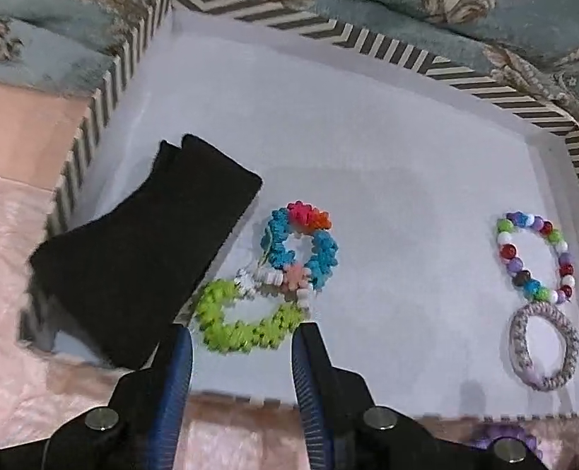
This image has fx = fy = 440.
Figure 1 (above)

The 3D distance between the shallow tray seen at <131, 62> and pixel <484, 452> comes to 0.224 m.
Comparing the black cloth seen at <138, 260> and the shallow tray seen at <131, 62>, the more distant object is the shallow tray.
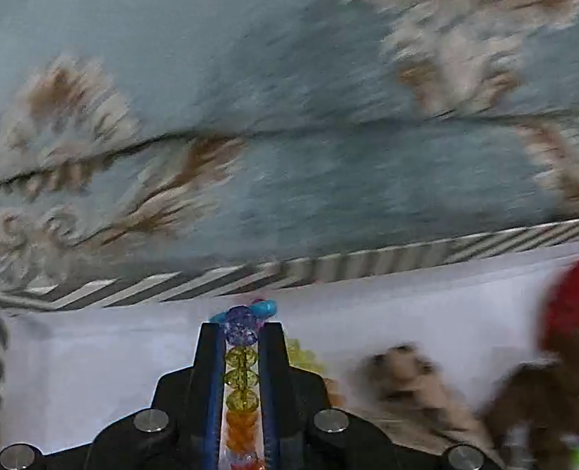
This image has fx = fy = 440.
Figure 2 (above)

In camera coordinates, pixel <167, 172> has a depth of 0.175 m.
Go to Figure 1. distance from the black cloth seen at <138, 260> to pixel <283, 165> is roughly 0.105 m
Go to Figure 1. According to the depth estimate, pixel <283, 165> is 0.229 m from the camera.
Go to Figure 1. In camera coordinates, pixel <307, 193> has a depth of 0.226 m.
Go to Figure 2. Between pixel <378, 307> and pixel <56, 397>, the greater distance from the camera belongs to pixel <378, 307>.
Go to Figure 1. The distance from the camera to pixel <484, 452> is 0.069 m.
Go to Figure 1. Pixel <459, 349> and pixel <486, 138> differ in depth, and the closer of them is pixel <459, 349>.
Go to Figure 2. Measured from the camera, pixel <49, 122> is 0.141 m away.
